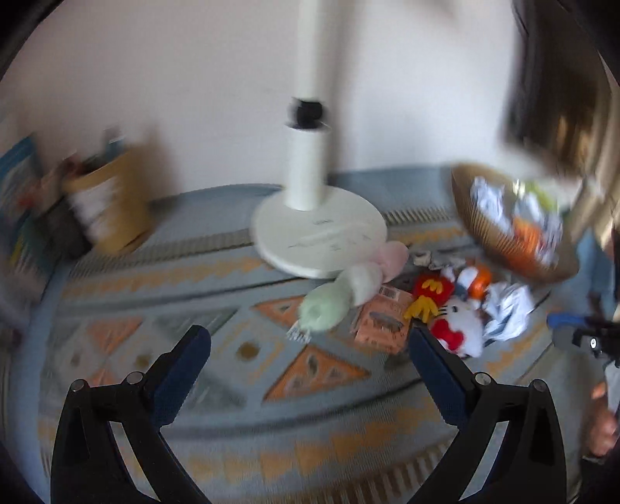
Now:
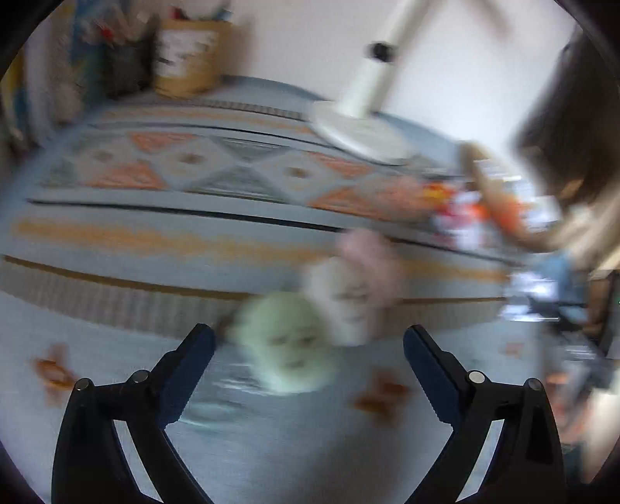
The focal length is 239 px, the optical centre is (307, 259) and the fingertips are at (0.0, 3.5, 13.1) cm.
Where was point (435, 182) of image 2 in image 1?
[428, 273]
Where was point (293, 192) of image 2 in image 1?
[248, 387]
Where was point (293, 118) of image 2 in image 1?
[240, 245]
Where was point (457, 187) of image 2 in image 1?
[456, 268]
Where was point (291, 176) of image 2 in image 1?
[244, 359]
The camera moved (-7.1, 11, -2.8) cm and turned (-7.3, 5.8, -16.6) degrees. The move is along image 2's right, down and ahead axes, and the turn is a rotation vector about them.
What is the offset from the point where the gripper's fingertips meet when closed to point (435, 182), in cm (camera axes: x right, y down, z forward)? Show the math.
Match in image 1: (428, 273)
Lens distortion: too large to triangulate
Estimated depth ≈ 24.5 cm
Right of the camera ≈ 15.4 cm
Down from the camera ≈ -9.2 cm
Offset = (right, down, depth) - fingertips = (15.4, -9.2, 24.5) - (0.0, 3.5, 13.1) = (15.4, -12.7, 11.4) cm
Between the fingers? no
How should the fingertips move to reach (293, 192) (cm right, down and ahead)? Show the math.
Match in image 1: (248, 387)
Lens distortion: too large to triangulate
Estimated depth ≈ 18.9 cm
Right of the camera = (x - centre x) · depth / focal length = (293 - 307) · 18.9 / 239 = -1.1 cm
Down from the camera = (y - centre y) · depth / focal length = (192 - 259) · 18.9 / 239 = -5.3 cm
Offset = (right, down, depth) - fingertips = (-1.1, -5.3, 18.9) - (0.0, 3.5, 13.1) = (-1.1, -8.8, 5.8) cm
Between the fingers? no
